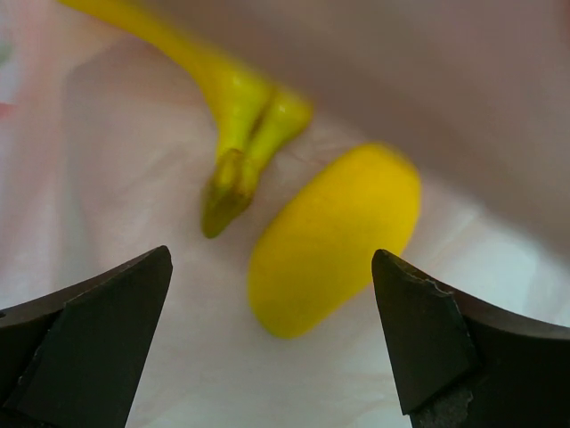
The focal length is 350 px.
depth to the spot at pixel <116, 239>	22cm
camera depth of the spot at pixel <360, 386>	21cm
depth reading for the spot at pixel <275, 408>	21cm
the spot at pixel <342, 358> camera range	21cm
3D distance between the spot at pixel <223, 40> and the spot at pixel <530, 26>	20cm
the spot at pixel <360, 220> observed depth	19cm
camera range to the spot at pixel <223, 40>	23cm
